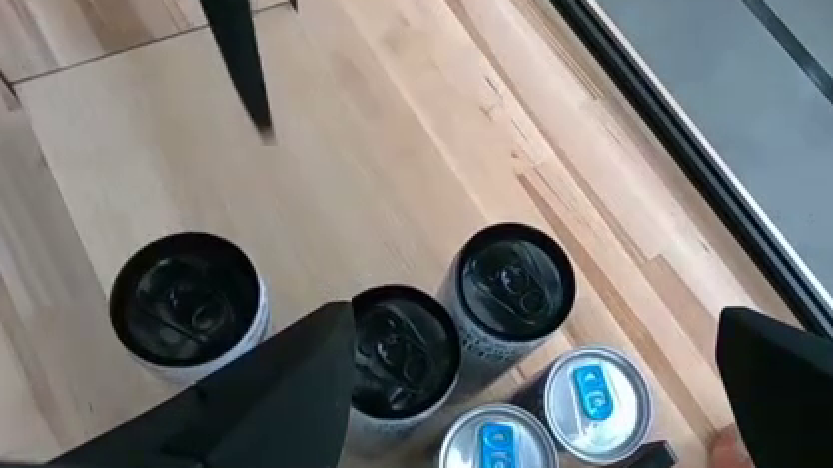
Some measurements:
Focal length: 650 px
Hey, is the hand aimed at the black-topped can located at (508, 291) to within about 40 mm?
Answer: no
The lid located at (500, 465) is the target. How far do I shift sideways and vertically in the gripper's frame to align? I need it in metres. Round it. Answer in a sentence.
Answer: To center the lid located at (500, 465) on the tool axis, the gripper moves 0.01 m left and 0.14 m down.
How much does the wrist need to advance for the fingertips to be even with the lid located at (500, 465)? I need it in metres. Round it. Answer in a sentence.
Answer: The along-axis distance from the fingertips to the lid located at (500, 465) works out to 0.12 m.
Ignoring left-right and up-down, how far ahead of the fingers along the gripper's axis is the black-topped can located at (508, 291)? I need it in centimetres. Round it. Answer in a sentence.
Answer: Depth-wise, along the approach, the black-topped can located at (508, 291) lies in front of the fingers by 16 cm.
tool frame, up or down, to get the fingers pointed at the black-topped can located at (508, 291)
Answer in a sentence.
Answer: For pointing at the black-topped can located at (508, 291), the required vertical shift in the gripper's frame is down.
